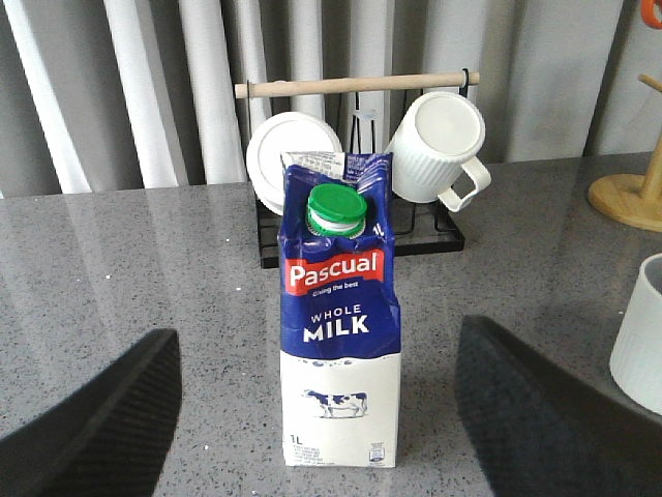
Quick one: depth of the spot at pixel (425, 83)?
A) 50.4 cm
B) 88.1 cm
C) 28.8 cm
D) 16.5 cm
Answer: A) 50.4 cm
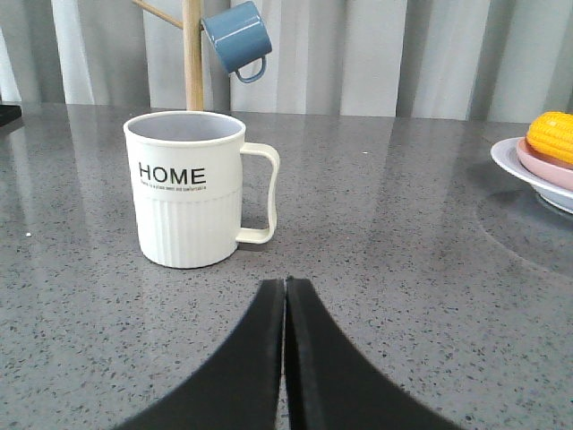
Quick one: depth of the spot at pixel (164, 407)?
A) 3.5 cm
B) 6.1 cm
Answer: B) 6.1 cm
